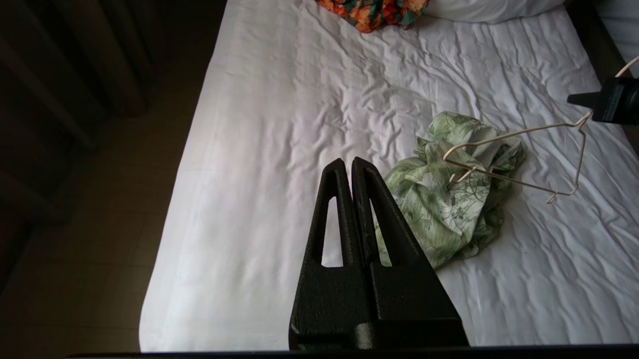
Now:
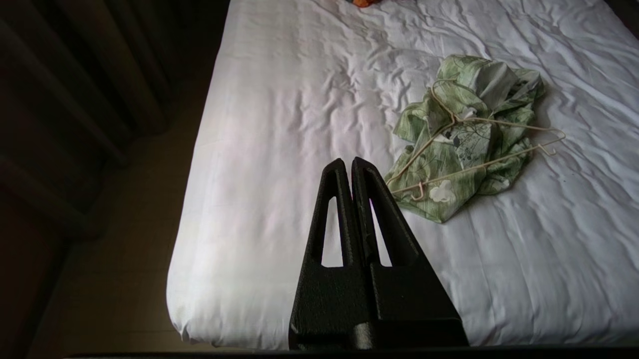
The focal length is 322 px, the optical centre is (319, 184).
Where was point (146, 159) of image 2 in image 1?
[121, 144]
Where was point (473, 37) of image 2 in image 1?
[466, 85]
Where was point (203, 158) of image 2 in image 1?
[187, 190]
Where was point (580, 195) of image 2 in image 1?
[537, 267]
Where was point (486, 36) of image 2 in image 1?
[479, 85]
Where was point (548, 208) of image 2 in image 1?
[507, 278]
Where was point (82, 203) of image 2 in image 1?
[47, 185]
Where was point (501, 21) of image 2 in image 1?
[495, 71]
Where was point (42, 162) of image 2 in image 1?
[4, 142]
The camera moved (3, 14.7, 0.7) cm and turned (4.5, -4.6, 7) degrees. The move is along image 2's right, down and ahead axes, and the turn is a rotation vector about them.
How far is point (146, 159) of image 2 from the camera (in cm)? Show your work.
Same point in image 1: (121, 144)
Lens distortion: small
With the camera's turn undone = (121, 144) rotated by (-4.5, 4.6, -7) degrees = (154, 192)
Shift in y = 192 - 159 = 33 px
Pixels from centre = 192 - 184 = 8 px
Depth = (focal length · move down - pixels from centre · move ahead) / shift = (322 · 14.7 - 8 · 0.7) / 33 = (4733.4 - 5.6) / 33 = 4727.8 / 33 = 143.3 cm
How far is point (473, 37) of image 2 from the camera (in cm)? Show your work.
Same point in image 1: (466, 85)
Lens distortion: small
With the camera's turn undone = (466, 85) rotated by (-4.5, 4.6, -7) degrees = (482, 90)
Shift in y = 90 - 37 = 53 px
Pixels from centre = 90 - 184 = -94 px
Depth = (focal length · move down - pixels from centre · move ahead) / shift = (322 · 14.7 - (-94) · 0.7) / 53 = (4733.4 - (-65.8)) / 53 = 4799.2 / 53 = 90.6 cm
